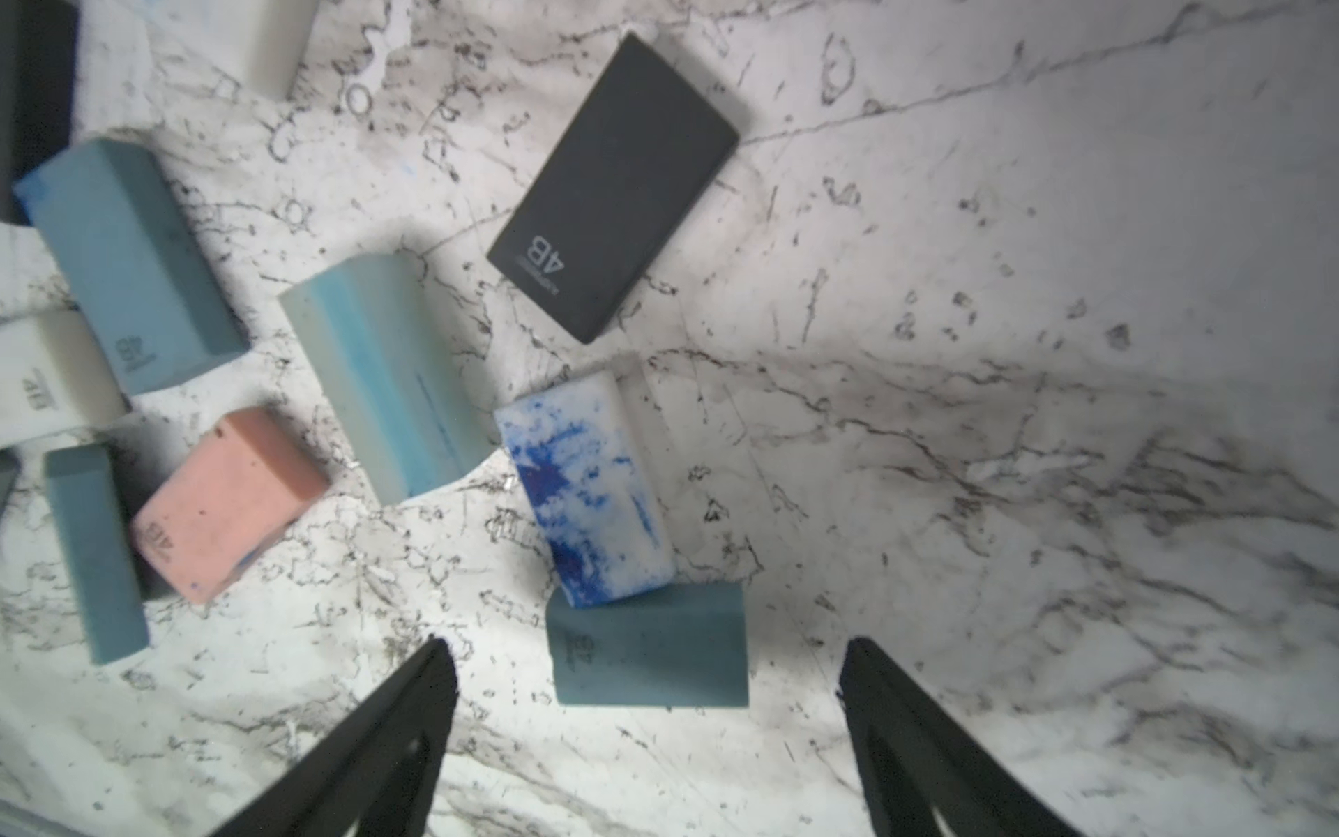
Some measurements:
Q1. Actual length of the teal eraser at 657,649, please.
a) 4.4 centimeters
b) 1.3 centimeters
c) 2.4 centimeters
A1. a)

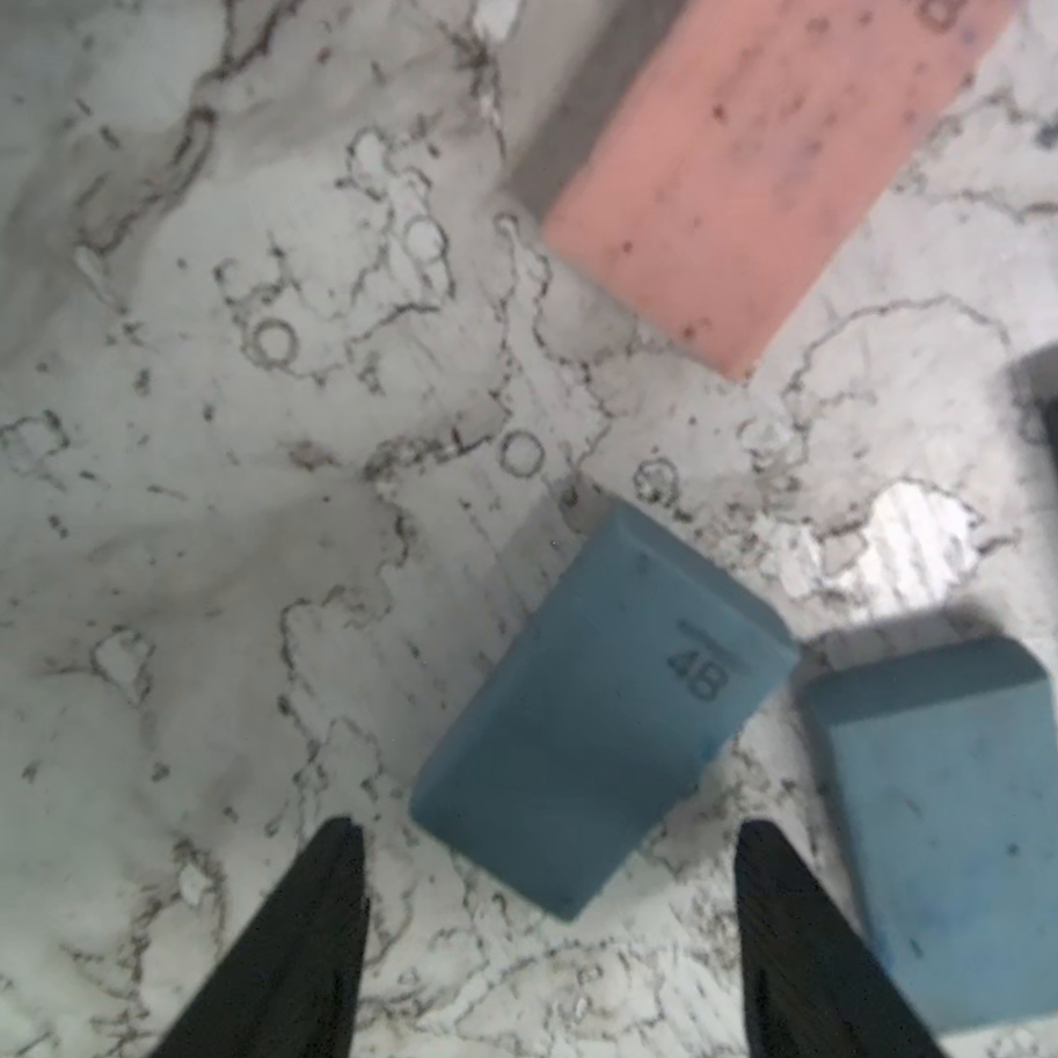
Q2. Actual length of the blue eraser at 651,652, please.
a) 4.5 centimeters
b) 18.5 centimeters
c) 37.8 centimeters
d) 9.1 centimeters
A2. a)

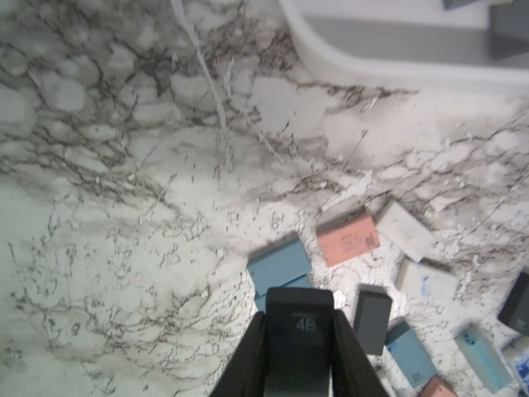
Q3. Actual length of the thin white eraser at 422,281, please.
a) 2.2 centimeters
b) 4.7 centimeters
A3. b)

